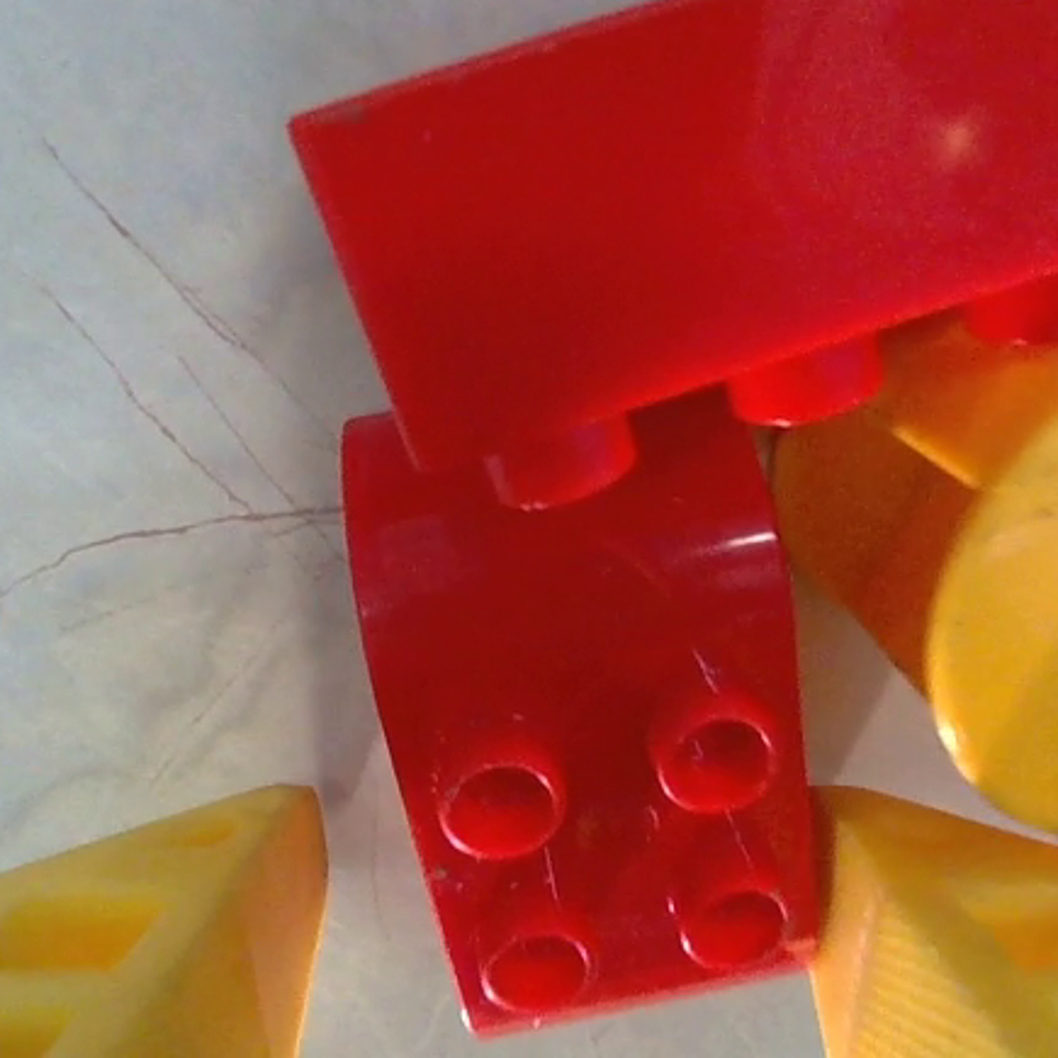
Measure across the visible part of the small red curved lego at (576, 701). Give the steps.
Real size ~ 3.0 cm
Edge pixels: (386, 732), (797, 667)
Size in pixels = sqrt((797 - 386)**2 + (732 - 667)**2) = 416 px
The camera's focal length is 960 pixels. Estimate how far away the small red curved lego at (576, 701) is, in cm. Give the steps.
Distance from the camera = focal length * real size / size in pixels = 960 * 3.0 / 416 = 6.9 cm
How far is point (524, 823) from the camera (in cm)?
6.9
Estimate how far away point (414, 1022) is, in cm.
10.5
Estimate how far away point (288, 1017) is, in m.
0.082
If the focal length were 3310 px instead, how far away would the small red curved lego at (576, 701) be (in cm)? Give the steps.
Distance from the camera = focal length * real size / size in pixels = 3310 * 3.0 / 416 = 23.9 cm
